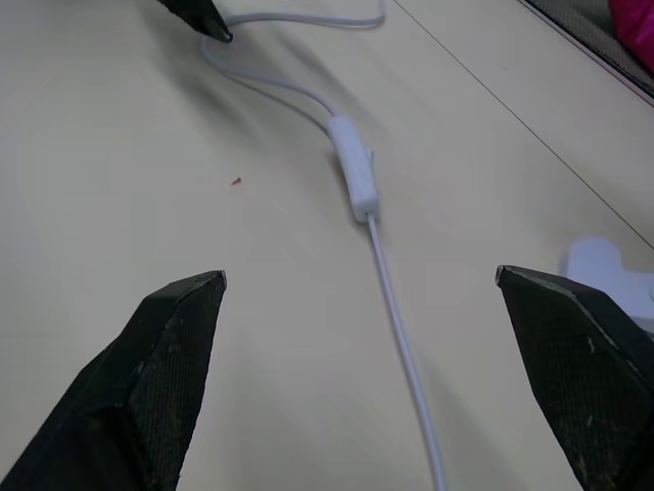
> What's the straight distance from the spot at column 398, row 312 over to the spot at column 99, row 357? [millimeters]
153 mm
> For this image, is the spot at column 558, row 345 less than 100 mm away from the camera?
yes
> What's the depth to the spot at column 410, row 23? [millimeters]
361 mm
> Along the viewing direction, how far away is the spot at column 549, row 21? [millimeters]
414 mm
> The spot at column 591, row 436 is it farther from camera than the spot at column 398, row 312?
no
